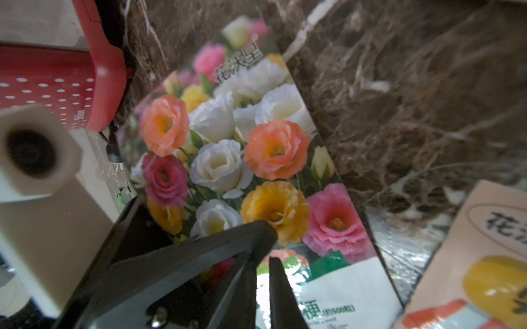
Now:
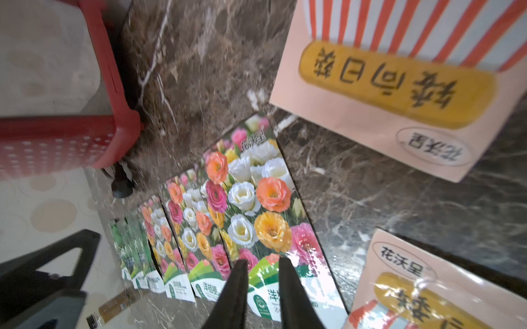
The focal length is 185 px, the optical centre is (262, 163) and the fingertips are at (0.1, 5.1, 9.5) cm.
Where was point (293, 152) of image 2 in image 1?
[332, 63]
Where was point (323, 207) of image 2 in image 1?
[379, 151]
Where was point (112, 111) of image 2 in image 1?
[87, 46]
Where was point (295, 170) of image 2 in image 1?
[333, 94]
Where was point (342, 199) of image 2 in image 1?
[419, 133]
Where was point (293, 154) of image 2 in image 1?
[331, 66]
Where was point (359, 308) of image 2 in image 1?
[425, 309]
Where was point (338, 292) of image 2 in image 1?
[389, 279]
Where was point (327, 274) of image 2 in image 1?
[370, 257]
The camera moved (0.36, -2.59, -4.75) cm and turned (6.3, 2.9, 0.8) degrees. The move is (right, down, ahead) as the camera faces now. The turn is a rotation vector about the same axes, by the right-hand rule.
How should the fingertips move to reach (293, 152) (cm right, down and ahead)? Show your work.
Match in image 1: (332, 63)
Lens distortion: small
Without the rotation = (332, 63) rotated by (-6.3, -2.9, -0.8) degrees = (317, 88)
Disparity in y = 88 − 152 = -64 px
Pixels from centre = 88 − 163 = -75 px
Depth = (focal length × move down − pixels from centre × move ahead) ÷ disparity = (185 × (-2.59) − (-75) × (-4.75)) ÷ (-64) = (-479.15 − 356.25) ÷ (-64) = -835.4 ÷ (-64) = 13.1 cm
Right of the camera = (x − centre x) × depth ÷ focal length = (293 − 262) × 13.1 ÷ 185 = 2.2 cm
Down from the camera = (y − centre y) × depth ÷ focal length = (152 − 163) × 13.1 ÷ 185 = -0.8 cm
Offset = (right, down, depth) − fingertips = (2.2, -0.8, 13.1) − (0.1, 5.1, 9.5) = (2.1, -5.9, 3.6) cm
Is that point where the fingertips would close? no
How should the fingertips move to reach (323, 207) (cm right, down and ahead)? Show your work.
Match in image 1: (379, 151)
Lens distortion: small
Without the rotation = (379, 151) rotated by (-6.3, -2.9, -0.8) degrees = (366, 170)
Disparity in x = 366 − 323 = 43 px
Pixels from centre = 366 − 262 = 104 px
Depth = (focal length × move right − pixels from centre × move ahead) ÷ disparity = (185 × 0.36 − 104 × (-4.75)) ÷ 43 = (66.6 − (-494)) ÷ 43 = 560.6 ÷ 43 = 13.0 cm
Right of the camera ≈ 4.3 cm
Down from the camera ≈ 2.9 cm
Offset = (right, down, depth) − fingertips = (4.3, 2.9, 13.0) − (0.1, 5.1, 9.5) = (4.2, -2.2, 3.5) cm
Is that point where the fingertips would close? no
